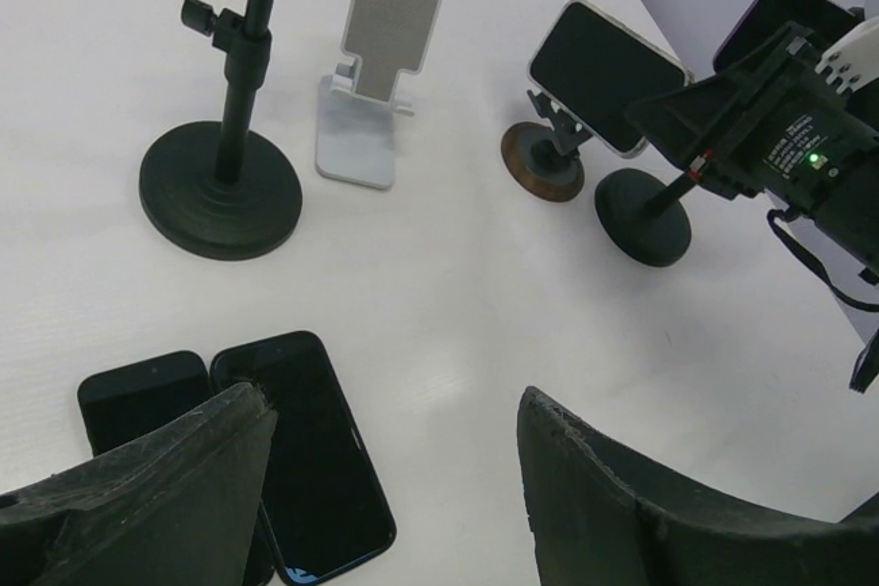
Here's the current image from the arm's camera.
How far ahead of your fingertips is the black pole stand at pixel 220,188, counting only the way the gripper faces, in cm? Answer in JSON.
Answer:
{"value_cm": 24.9}
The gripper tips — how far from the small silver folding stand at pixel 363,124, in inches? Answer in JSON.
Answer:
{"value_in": 15.7}
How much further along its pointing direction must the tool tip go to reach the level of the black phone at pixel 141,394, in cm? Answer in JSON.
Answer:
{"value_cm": 10.2}
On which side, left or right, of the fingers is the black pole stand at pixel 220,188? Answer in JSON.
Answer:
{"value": "left"}
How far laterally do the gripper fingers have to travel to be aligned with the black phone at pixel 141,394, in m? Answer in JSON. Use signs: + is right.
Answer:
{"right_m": -0.153}
